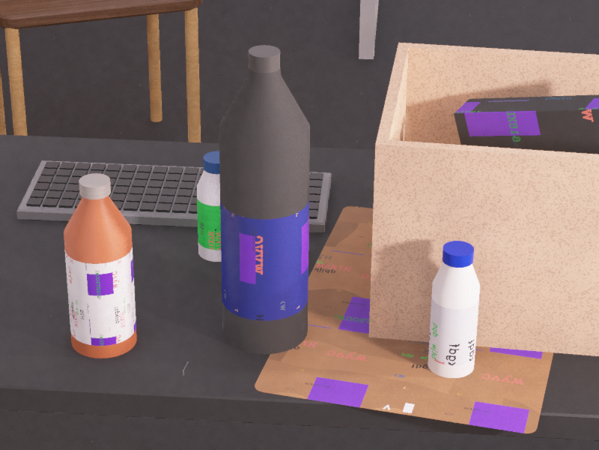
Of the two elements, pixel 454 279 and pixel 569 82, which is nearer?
pixel 454 279

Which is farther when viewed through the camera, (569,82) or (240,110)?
(569,82)

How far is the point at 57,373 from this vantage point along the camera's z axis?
62.16 inches

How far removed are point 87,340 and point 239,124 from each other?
276mm

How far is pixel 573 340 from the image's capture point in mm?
1608

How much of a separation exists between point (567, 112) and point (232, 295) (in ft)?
1.288

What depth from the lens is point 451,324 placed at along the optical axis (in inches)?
60.89

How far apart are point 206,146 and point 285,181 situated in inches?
20.48

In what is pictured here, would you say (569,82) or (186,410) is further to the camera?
(569,82)

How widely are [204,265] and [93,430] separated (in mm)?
1093

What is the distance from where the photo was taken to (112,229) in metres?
1.547

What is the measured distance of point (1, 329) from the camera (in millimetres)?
1648

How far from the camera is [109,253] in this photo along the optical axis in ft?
5.078

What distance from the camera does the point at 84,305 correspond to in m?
1.576

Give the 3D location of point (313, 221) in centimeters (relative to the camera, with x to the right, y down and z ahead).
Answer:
(1.6, -0.4, 182.7)

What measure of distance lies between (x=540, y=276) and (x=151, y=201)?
506 mm

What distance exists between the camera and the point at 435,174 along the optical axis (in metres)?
1.541

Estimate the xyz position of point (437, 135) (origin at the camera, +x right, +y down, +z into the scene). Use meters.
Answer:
(0.156, -0.101, 1.794)

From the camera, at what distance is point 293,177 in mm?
1526

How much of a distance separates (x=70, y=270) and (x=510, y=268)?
0.434 metres

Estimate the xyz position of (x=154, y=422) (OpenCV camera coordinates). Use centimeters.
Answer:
(-25.5, 34.7, 280.3)
